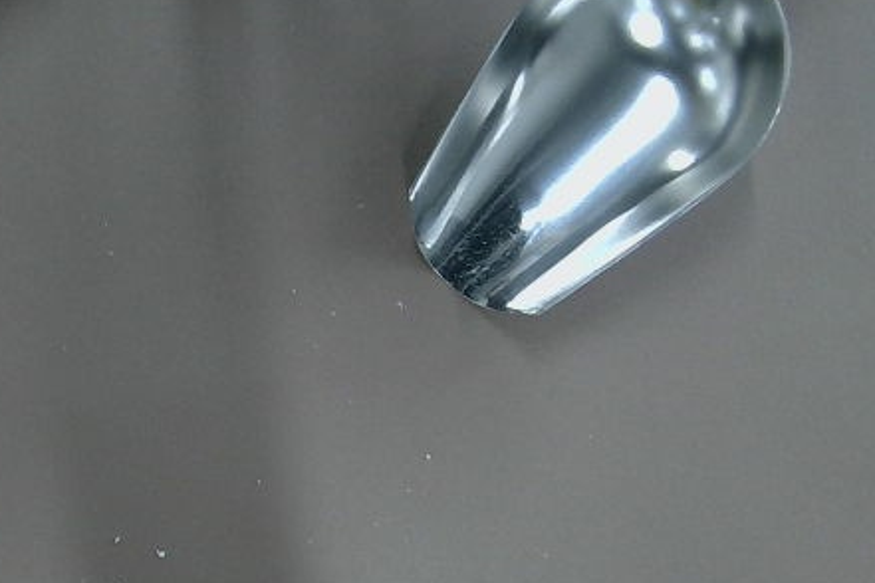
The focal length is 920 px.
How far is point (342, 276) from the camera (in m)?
0.38
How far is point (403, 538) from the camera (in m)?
0.38
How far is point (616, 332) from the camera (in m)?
0.37
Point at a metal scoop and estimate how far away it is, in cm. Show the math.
Position in the image: (608, 108)
Edges: (522, 8), (733, 174)
Apparent size = √((733 - 522)² + (174 - 8)²) = 268 px
Physical size ≈ 9.9 cm
Depth = focal length × physical size / apparent size = 920 × 9.9 / 268 = 34.0 cm
